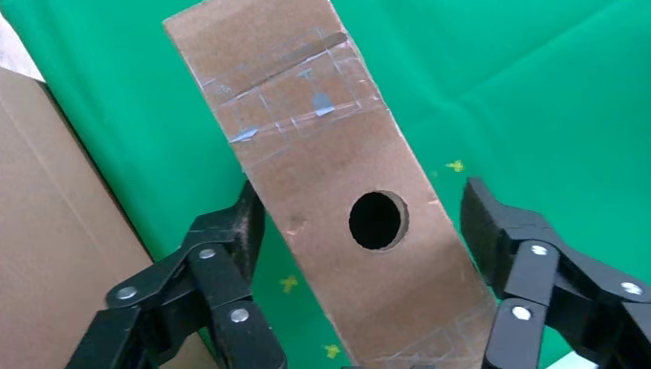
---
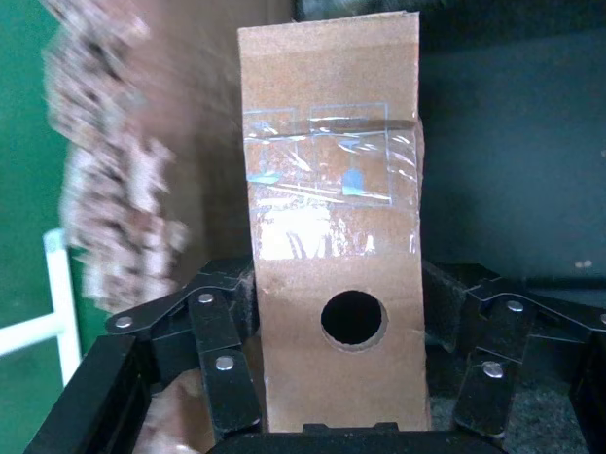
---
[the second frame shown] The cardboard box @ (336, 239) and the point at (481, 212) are 18 centimeters apart.
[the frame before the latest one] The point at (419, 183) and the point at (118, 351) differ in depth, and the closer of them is the point at (118, 351).
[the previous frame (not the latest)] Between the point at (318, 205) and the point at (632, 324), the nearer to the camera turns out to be the point at (632, 324).
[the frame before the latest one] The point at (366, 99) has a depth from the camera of 14 centimeters.
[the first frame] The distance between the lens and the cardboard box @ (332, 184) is 14 centimeters.
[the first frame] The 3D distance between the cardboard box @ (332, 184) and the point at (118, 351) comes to 8 centimeters.
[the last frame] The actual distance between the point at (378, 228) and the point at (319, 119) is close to 4 centimeters.
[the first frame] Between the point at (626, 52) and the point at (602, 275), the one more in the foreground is the point at (602, 275).
